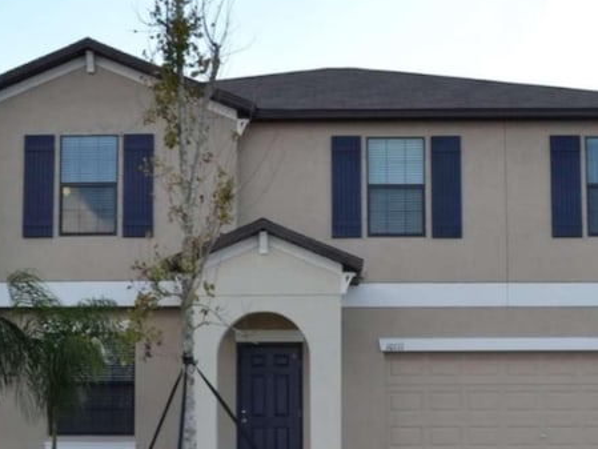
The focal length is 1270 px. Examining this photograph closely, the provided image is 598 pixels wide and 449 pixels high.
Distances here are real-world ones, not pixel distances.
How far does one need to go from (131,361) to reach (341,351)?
10.7 feet

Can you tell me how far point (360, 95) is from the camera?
2187cm

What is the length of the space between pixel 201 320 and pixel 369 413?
10.8ft

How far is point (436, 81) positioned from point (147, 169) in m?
7.59

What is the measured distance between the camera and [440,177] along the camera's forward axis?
812 inches

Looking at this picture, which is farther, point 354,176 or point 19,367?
point 354,176

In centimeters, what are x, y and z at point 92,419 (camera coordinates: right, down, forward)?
(-327, 308, 2027)

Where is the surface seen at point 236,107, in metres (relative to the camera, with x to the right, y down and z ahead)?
(-0.99, -1.85, 20.13)

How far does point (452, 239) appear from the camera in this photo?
808 inches

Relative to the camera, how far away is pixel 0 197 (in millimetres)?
20436

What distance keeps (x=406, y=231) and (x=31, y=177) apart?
19.9ft

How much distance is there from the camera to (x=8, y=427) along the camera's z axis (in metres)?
20.2

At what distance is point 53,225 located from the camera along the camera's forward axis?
2037 cm

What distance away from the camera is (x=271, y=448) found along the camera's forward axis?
20251mm

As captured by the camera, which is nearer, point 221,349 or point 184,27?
point 184,27

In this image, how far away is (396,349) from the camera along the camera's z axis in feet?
66.6

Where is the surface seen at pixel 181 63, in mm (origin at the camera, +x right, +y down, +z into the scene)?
(-1421, -1955, 15510)

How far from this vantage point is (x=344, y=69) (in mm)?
25060

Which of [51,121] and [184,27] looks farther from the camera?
[51,121]

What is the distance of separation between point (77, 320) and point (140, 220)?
112 inches

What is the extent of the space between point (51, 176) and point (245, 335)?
3997 mm
